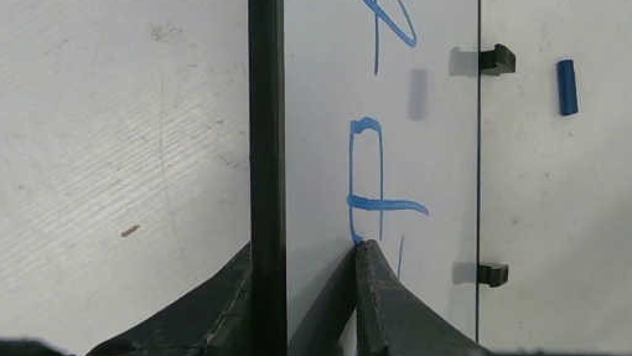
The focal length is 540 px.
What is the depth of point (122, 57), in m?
0.34
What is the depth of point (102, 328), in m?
0.34
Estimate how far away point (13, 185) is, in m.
0.33
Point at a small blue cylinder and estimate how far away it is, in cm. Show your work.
Position in the image: (566, 76)
Edges: (564, 60), (569, 114)
Apparent size = √((569 - 564)² + (114 - 60)²) = 54 px
Real size ≈ 4.1 cm
Depth = focal length · real size / apparent size = 540 · 4.1 / 54 = 41.0 cm
